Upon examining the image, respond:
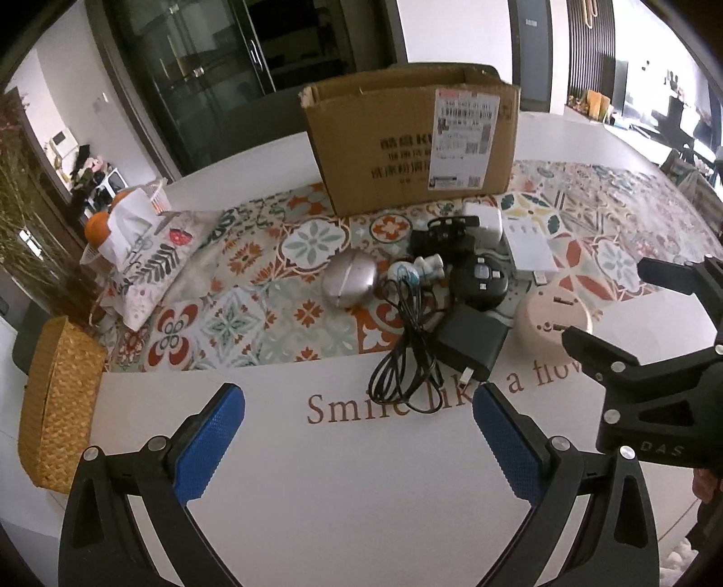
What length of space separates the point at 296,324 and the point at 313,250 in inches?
3.94

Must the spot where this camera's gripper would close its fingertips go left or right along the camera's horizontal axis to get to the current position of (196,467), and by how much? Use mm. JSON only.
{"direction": "left", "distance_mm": 51}

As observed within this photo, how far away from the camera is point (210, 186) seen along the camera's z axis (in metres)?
0.52

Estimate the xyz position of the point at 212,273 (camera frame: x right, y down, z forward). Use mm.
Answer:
(-198, -45, 338)

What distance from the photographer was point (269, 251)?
1.081 feet

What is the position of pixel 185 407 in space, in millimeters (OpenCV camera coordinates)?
(-180, 104, 235)

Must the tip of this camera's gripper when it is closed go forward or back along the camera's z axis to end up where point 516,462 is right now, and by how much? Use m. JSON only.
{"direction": "back", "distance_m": 0.062}

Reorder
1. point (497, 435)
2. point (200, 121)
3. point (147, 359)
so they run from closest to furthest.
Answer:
point (497, 435) → point (147, 359) → point (200, 121)

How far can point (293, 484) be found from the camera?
7.19 inches

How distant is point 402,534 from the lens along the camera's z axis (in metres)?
0.15

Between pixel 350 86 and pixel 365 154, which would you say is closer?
pixel 365 154

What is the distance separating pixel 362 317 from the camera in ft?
0.84

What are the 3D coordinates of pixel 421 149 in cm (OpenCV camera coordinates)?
(6.9, -17.2, 26.3)

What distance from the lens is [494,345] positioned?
18.7cm

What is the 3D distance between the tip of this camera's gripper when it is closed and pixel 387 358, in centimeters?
7.3

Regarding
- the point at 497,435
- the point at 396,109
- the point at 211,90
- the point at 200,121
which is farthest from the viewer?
the point at 200,121

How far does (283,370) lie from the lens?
0.785 ft

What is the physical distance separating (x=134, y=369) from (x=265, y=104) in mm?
702

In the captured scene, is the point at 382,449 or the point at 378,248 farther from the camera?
the point at 378,248

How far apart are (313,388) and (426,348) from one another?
9.9cm

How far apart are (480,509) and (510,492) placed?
0.085 feet

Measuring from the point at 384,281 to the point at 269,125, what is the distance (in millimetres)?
635

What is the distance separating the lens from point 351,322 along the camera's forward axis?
0.25m

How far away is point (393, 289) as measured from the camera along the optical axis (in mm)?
257

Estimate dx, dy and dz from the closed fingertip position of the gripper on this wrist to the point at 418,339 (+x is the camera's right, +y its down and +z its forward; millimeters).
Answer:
(45, -10, 76)

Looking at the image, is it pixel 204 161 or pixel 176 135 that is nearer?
pixel 176 135
